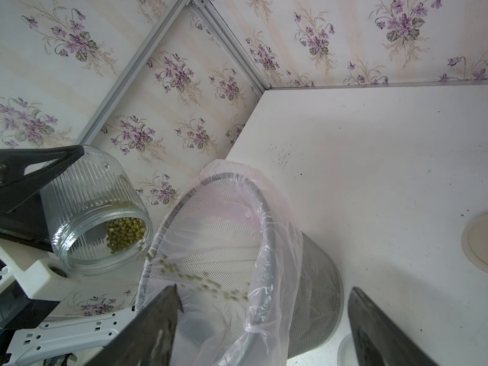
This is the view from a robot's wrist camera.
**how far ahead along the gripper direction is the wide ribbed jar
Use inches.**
About 4.4 inches.

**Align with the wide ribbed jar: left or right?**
Left, as far as I can tell.

